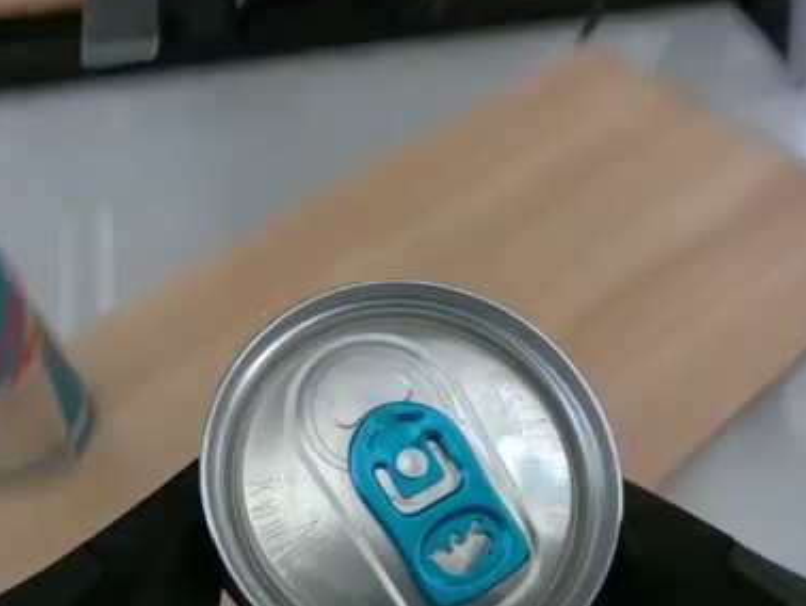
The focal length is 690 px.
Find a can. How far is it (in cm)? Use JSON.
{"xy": [412, 476], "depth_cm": 8.6}
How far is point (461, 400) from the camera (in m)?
0.09
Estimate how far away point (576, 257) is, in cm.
30.7
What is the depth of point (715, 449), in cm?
30.8
